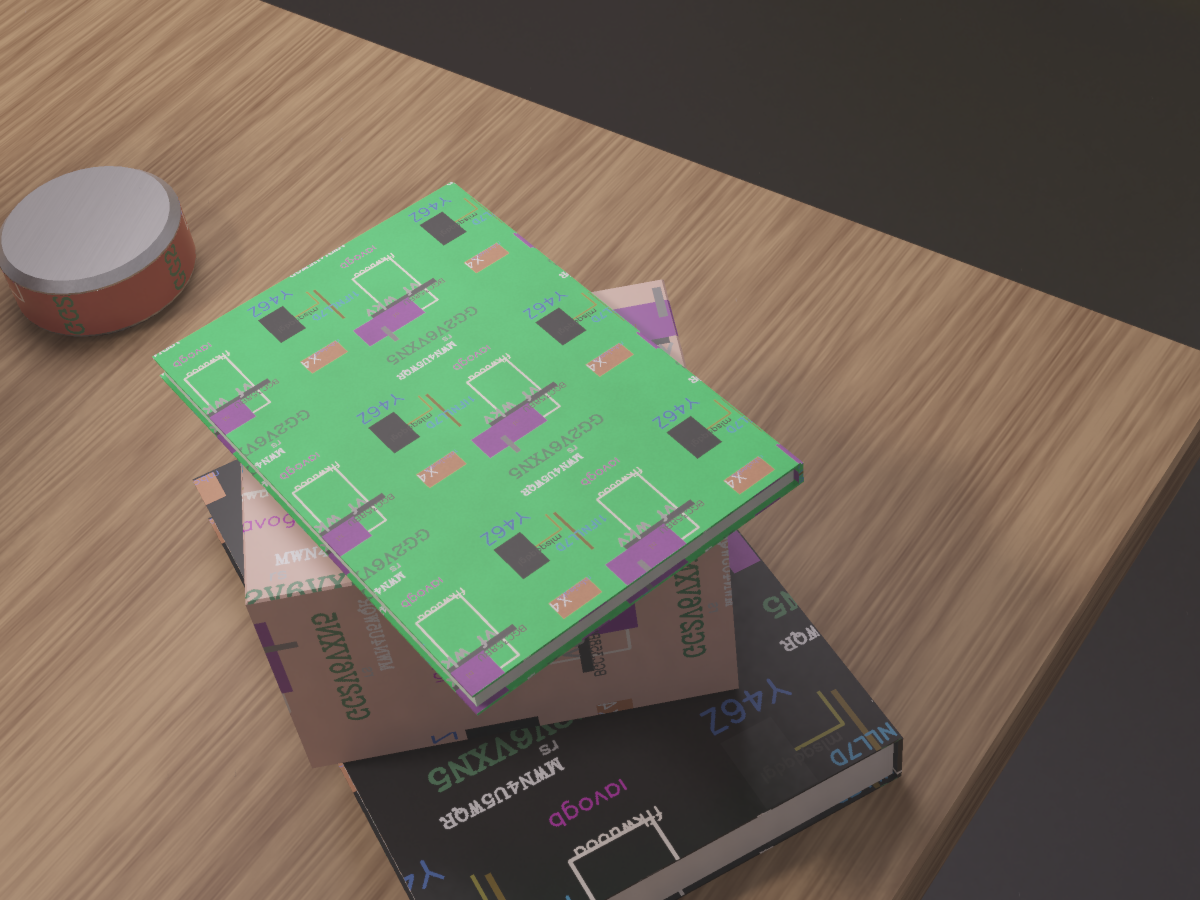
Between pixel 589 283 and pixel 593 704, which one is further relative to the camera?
pixel 589 283

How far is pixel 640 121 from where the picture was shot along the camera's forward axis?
184.7cm

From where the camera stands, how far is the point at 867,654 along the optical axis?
0.68 metres

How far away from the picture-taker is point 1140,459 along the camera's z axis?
73.2cm

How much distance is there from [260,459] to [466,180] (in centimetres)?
32.0

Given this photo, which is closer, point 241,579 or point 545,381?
point 545,381

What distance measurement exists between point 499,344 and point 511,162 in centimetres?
28.9

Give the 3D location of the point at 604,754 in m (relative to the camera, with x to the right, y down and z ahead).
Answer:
(0.002, 0.105, 0.637)

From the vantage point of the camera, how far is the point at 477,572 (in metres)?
0.56

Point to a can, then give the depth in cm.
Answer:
(97, 251), 82.4 cm

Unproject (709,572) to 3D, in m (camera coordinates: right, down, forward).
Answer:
(0.035, 0.040, 0.597)

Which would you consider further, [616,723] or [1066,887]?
[1066,887]

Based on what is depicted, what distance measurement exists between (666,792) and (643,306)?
166 mm

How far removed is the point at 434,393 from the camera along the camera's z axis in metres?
0.61

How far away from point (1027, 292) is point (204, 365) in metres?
0.36

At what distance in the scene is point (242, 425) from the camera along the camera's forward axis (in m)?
0.61

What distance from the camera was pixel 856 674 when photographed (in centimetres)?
67.9

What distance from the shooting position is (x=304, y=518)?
22.79 inches
